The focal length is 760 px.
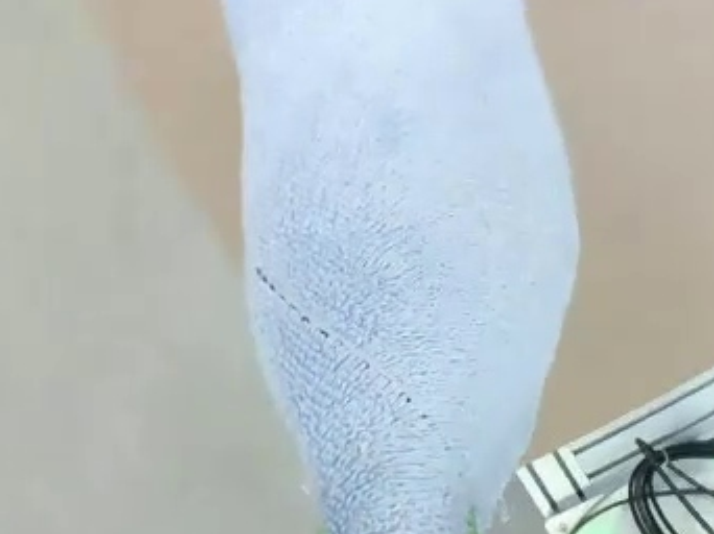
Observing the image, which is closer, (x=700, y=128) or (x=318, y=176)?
(x=318, y=176)

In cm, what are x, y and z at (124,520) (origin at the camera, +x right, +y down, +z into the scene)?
(-58.2, 62.2, 174.4)

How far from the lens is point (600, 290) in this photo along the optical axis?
51.7 centimetres

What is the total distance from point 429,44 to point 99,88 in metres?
1.52

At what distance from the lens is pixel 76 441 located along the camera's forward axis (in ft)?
5.67

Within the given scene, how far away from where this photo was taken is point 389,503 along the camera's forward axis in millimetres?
116

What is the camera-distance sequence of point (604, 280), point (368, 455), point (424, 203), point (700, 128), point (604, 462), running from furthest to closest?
point (604, 462)
point (604, 280)
point (700, 128)
point (424, 203)
point (368, 455)

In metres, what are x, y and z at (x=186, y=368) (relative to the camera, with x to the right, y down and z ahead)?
(-0.370, 0.217, 1.604)

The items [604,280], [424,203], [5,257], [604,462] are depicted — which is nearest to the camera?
[424,203]

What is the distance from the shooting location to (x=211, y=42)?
0.55 metres

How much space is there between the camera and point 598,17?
18.81 inches

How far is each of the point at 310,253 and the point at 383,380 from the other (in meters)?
0.03

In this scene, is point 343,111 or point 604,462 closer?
point 343,111

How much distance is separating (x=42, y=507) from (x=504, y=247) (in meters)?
1.98

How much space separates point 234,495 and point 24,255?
74.3 centimetres

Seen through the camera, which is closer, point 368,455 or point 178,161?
point 368,455

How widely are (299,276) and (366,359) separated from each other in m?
0.02

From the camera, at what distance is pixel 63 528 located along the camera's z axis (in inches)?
71.15

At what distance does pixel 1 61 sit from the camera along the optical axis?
1.57 m

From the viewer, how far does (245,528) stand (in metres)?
1.66

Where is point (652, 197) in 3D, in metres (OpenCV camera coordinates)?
(0.203, -0.050, 0.494)

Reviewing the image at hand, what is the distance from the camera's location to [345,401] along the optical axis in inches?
4.91

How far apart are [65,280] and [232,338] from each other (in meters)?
0.43
